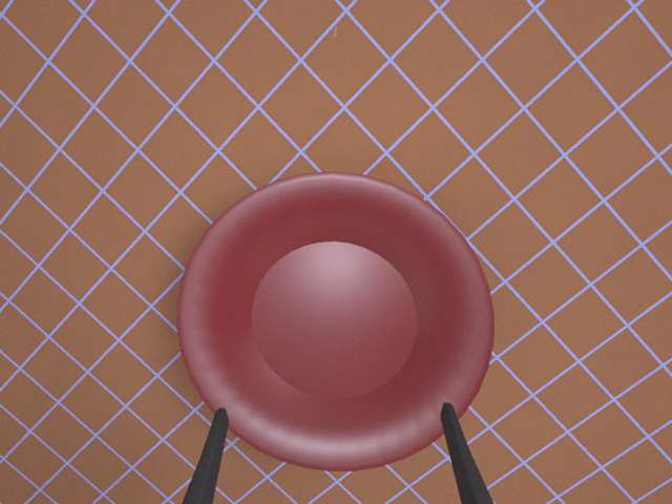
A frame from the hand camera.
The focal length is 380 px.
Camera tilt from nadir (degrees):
12 degrees
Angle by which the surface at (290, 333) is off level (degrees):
0 degrees
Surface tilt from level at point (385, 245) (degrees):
29 degrees
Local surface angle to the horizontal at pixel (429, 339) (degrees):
29 degrees
